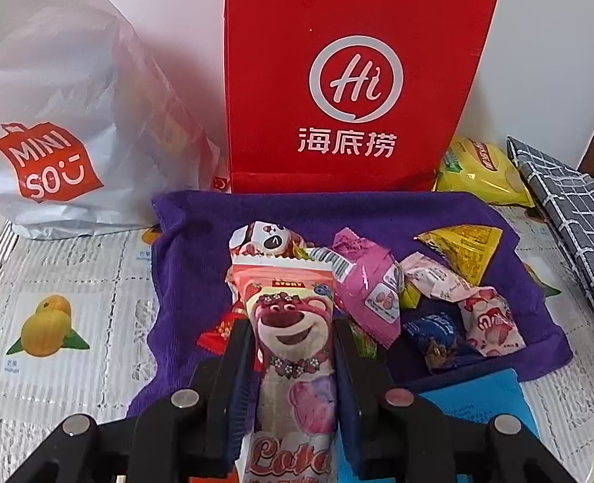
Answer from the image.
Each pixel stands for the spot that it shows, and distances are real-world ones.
dist pixel (240, 340) to pixel (175, 439):
40mm
3D dist pixel (319, 386) to pixel (477, 281):
277mm
more remote of pixel (324, 16) and pixel (240, 340):
pixel (324, 16)
pixel (319, 386) depth:
96mm
pixel (225, 288) depth value:
301mm
pixel (175, 439) camera distance:
63mm
